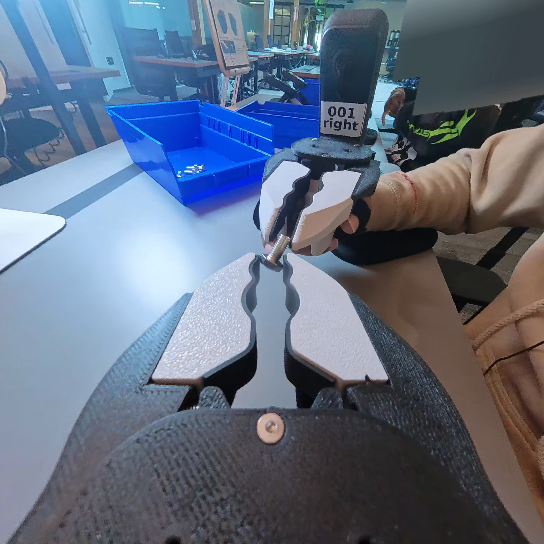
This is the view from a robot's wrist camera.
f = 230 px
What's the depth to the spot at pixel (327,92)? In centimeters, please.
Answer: 19.2 centimeters
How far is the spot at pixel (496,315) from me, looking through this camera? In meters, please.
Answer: 0.253 meters
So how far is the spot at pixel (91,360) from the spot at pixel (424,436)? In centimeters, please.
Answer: 25.5 centimeters
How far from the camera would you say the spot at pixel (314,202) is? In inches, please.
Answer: 5.9 inches
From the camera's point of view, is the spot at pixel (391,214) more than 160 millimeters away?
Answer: Yes
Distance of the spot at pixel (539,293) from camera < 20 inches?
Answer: Yes
